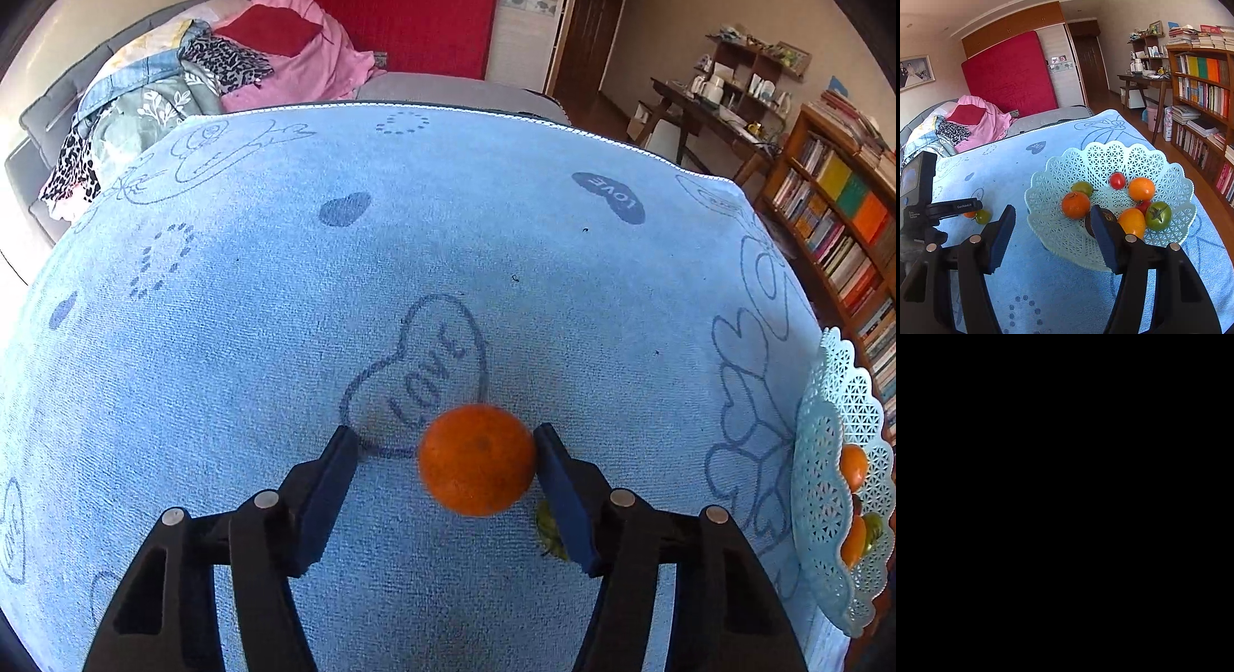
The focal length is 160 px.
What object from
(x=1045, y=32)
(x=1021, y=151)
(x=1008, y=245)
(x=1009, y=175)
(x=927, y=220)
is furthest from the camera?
(x=1045, y=32)

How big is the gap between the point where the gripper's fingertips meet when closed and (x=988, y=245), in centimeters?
6.7

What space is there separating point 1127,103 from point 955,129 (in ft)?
8.707

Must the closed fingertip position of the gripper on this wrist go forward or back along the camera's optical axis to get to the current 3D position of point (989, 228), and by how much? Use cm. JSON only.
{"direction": "back", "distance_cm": 4.6}

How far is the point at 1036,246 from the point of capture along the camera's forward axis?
0.196 metres

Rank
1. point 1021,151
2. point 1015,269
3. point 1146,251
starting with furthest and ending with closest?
point 1021,151 > point 1015,269 > point 1146,251

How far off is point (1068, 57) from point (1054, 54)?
306 mm

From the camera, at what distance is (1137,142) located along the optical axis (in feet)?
1.172

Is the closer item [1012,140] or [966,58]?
[1012,140]

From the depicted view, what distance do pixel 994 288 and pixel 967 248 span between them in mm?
153

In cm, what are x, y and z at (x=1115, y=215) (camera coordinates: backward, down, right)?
(-20.6, 6.6, 6.8)

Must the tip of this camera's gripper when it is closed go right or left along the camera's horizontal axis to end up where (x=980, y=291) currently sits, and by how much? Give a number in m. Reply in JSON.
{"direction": "left", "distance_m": 0.021}

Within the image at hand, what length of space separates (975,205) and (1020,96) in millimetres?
3105

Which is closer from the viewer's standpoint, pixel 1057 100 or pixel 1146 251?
pixel 1146 251

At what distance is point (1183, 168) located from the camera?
4.024 ft

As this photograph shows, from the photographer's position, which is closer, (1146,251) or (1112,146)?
(1146,251)

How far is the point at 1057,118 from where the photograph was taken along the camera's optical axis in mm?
1823

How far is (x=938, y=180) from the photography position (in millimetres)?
418

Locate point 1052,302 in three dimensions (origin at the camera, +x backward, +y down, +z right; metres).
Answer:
(-0.127, 0.149, -0.011)

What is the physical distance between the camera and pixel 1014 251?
0.194m

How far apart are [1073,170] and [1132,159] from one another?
0.104 meters

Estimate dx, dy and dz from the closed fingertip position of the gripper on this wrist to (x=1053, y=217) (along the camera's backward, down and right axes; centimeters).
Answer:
(-6.7, 2.7, -0.6)

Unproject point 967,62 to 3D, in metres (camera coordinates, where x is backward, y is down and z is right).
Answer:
(-2.409, -2.353, -2.146)

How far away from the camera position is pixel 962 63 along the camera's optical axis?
238.8cm

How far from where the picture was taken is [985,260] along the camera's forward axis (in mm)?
60

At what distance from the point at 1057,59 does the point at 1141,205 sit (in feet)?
11.472

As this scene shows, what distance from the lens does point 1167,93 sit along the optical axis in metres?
1.549
